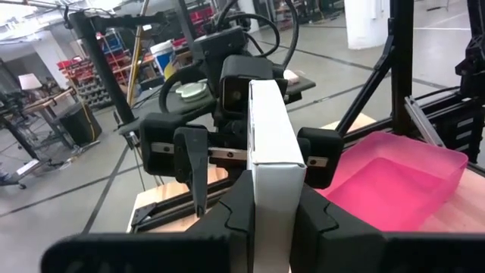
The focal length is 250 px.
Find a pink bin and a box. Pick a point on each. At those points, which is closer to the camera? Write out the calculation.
Pink bin: at (398, 174), depth ≈ 53.7 cm
Box: at (276, 166), depth ≈ 7.2 cm
Compare the depths: 7.2 < 53.7
Answer: box
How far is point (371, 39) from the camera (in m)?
3.77
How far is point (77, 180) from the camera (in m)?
3.12
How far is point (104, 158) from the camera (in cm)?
350.9
